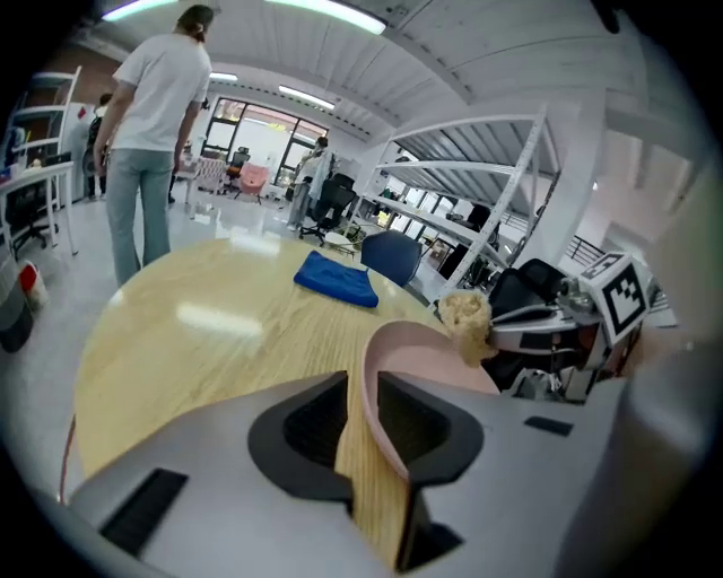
| the surface at column 259, row 184 z distance from camera | 3.49 meters. |
| closer one (the pink plate at column 435, row 352, the surface at column 365, row 178) | The pink plate at column 435, row 352. |
| distance from the pink plate at column 435, row 352 to the round table at column 205, row 326 | 0.33 meters. |
| extra depth of the surface at column 365, row 209 over the round table at column 205, row 326 | 5.37 meters. |
| the surface at column 214, row 231 depth value | 1.82 meters. |
| range the surface at column 259, row 184 to the surface at column 214, row 226 | 2.33 meters. |
| farther of the surface at column 214, row 226 and the surface at column 232, row 378 | The surface at column 214, row 226. |
| depth to the surface at column 339, row 379 | 0.09 meters. |
